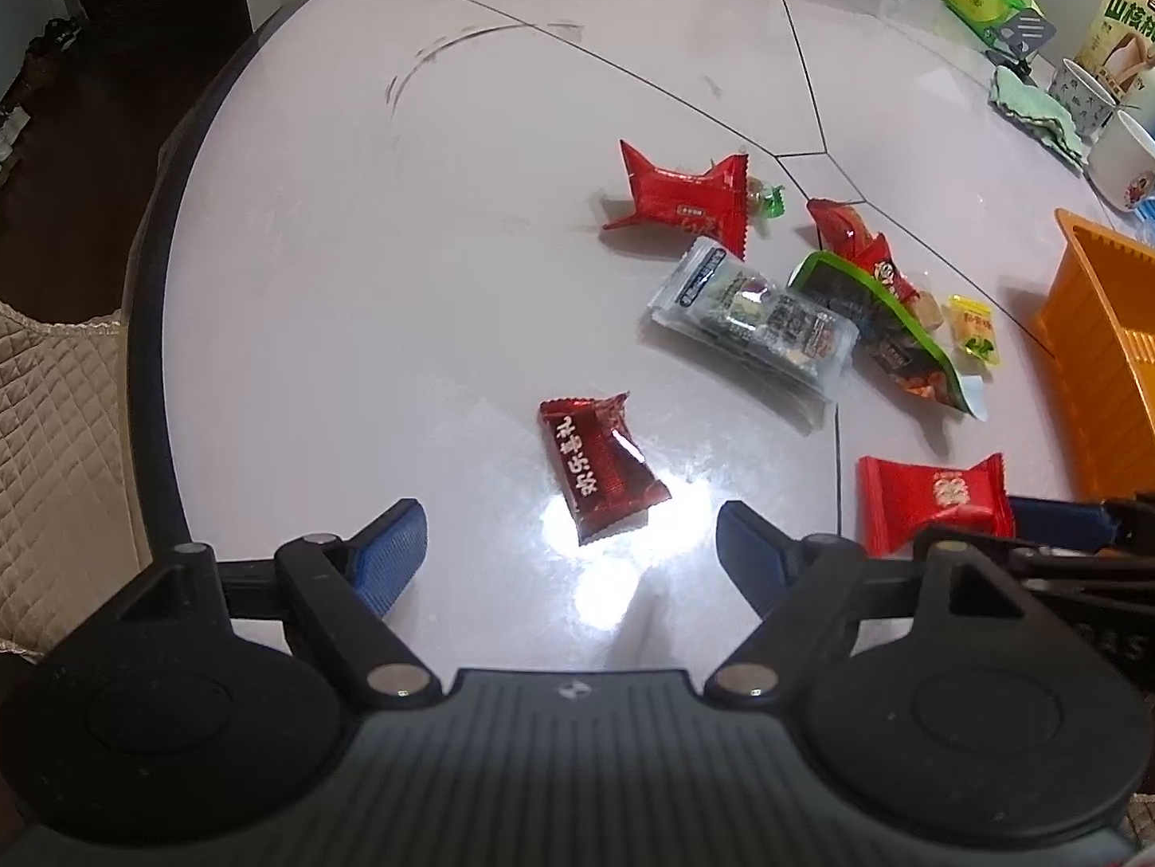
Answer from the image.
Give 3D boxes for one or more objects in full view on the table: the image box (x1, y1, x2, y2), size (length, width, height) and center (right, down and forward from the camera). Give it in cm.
1. dark red snack packet: [539, 394, 671, 543], [5.1, 3.1, 1.7], [0.7, 0.9, 21.3] cm
2. green snack packet: [789, 251, 988, 421], [10.8, 2.2, 3.6], [13.9, -3.5, 24.0] cm

